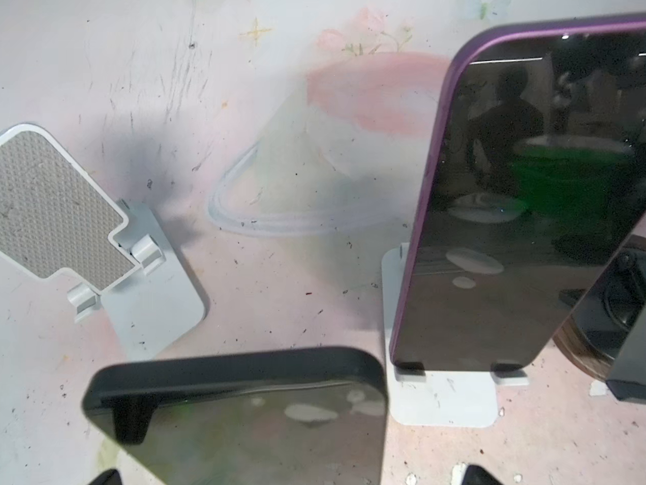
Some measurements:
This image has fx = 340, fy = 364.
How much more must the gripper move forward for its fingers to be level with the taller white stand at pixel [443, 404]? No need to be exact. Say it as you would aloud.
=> Nine centimetres
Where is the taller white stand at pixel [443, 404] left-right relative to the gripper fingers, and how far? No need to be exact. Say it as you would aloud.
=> Right by ten centimetres
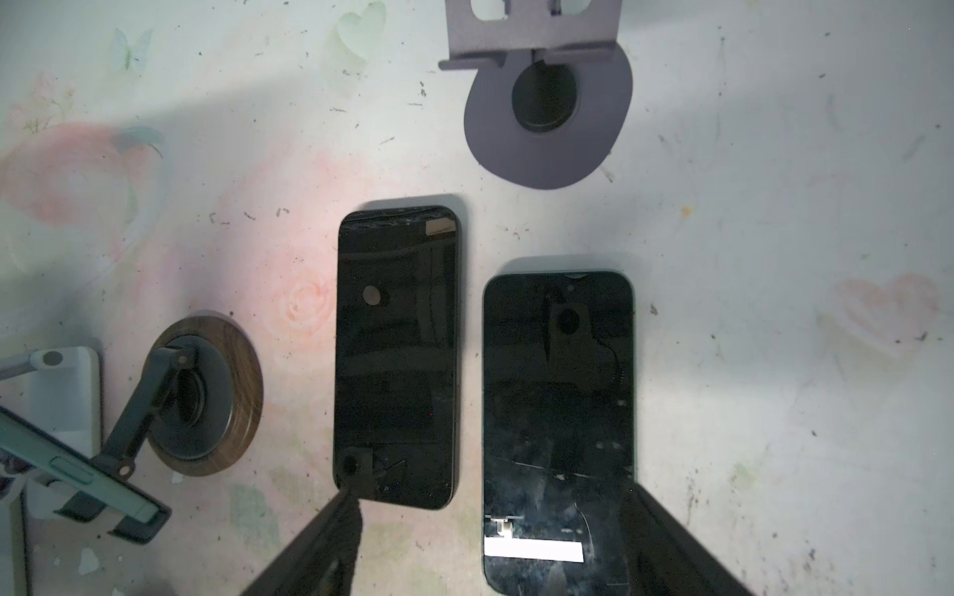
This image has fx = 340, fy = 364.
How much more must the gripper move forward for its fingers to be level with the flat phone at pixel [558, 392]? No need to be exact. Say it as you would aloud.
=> Seven centimetres
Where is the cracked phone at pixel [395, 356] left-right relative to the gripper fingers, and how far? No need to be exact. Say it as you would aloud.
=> Left by five centimetres
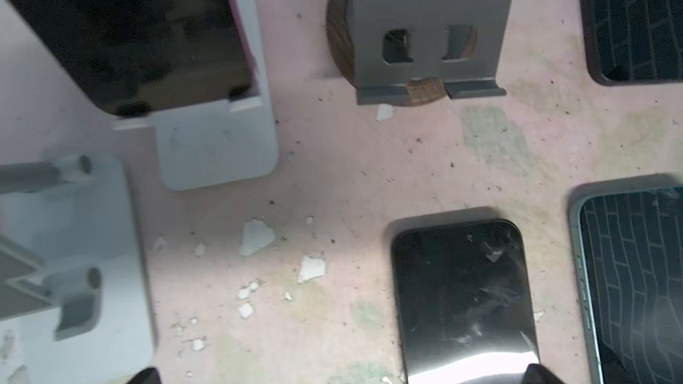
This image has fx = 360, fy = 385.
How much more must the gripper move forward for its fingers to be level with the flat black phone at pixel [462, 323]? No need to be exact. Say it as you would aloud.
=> Seven centimetres
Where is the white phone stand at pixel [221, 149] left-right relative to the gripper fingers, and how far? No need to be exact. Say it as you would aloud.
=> Left by seven centimetres
